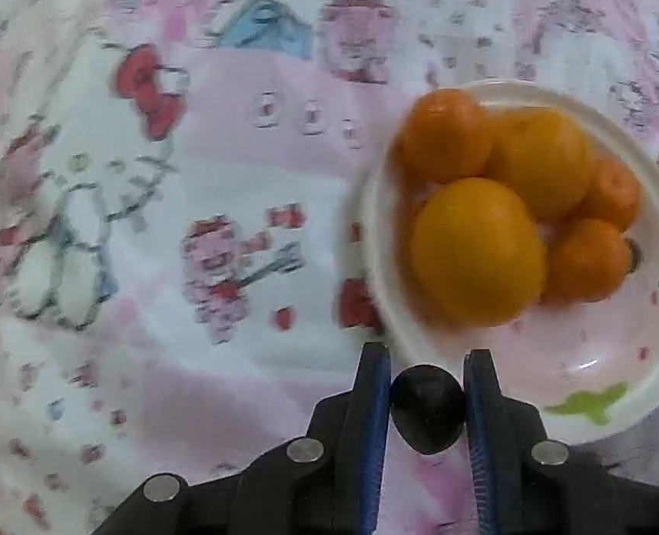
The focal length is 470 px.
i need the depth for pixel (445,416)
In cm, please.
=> Depth: 10.9 centimeters.
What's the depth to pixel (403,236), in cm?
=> Around 21.0 centimeters.
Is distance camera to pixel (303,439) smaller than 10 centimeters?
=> Yes
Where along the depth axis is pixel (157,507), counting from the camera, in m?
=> 0.069 meters from the camera.
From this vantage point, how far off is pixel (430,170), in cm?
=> It's 20.1 centimeters away.
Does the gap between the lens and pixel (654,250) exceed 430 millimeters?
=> No
